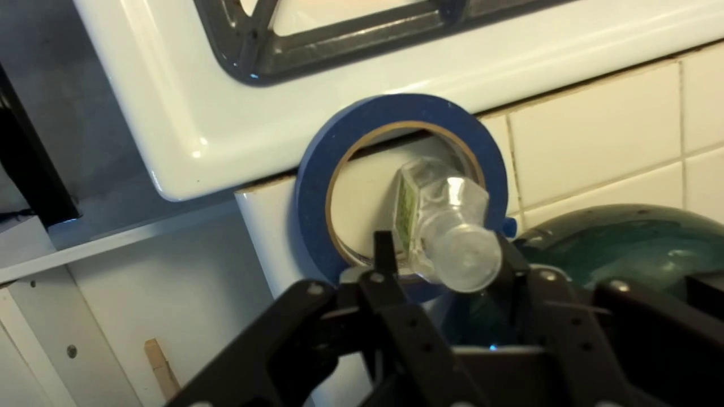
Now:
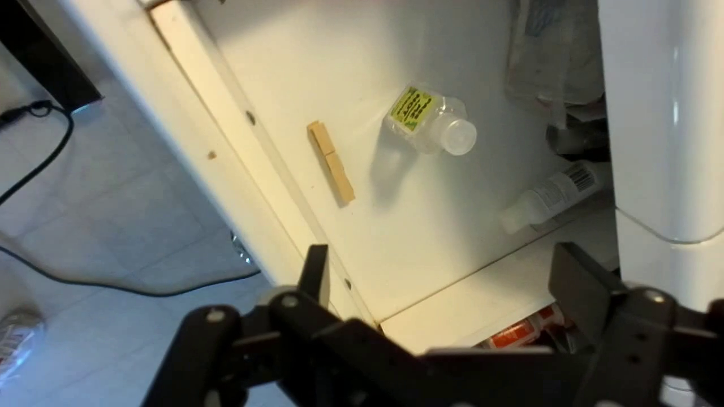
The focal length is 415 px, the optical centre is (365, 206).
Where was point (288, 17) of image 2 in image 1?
[134, 266]
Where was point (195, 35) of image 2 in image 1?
[17, 310]
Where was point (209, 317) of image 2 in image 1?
on the gripper
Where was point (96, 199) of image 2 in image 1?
hidden
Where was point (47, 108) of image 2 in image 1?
[31, 216]
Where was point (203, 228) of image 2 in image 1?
hidden
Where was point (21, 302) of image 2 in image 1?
out of view
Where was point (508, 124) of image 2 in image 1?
hidden
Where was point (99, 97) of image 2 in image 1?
[78, 214]
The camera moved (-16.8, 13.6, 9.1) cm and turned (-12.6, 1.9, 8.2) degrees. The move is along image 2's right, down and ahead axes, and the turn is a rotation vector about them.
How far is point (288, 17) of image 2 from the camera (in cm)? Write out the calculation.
Same point in image 1: (134, 266)
Lens distortion: small
Without the rotation = (134, 266) rotated by (12.6, -1.9, -8.2) degrees = (124, 208)
Disparity in y = 208 − 17 = 191 px
Pixels from centre = 208 − 206 = 2 px
Depth = (focal length × move down − pixels from centre × move ahead) ÷ disparity = (415 × 13.6 − 2 × 9.1) ÷ 191 = (5644 − 18.2) ÷ 191 = 5625.8 ÷ 191 = 29.5 cm
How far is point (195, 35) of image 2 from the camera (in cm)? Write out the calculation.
Same point in image 1: (17, 310)
Lens distortion: small
Without the rotation = (17, 310) rotated by (12.6, -1.9, -8.2) degrees = (21, 267)
Disparity in y = 267 − 35 = 232 px
Pixels from centre = 267 − 206 = 61 px
Depth = (focal length × move down − pixels from centre × move ahead) ÷ disparity = (415 × 13.6 − 61 × 9.1) ÷ 232 = (5644 − 555.1) ÷ 232 = 5088.9 ÷ 232 = 21.9 cm
